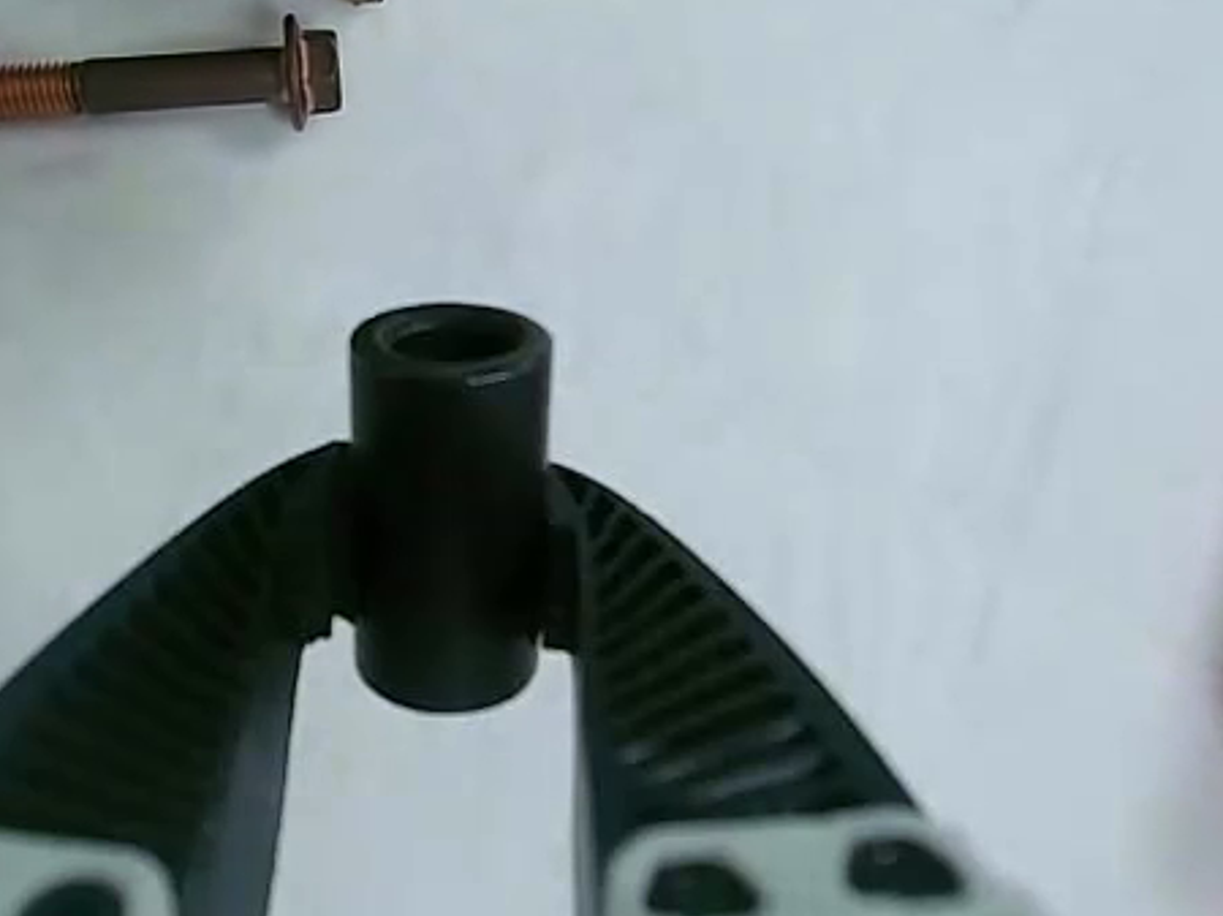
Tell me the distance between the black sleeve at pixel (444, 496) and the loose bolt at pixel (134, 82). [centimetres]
13 centimeters.
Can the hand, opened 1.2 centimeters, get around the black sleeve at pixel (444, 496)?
No.
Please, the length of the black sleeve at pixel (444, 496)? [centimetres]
4 centimeters.
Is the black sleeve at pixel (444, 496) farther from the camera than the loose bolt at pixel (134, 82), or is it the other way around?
The loose bolt.
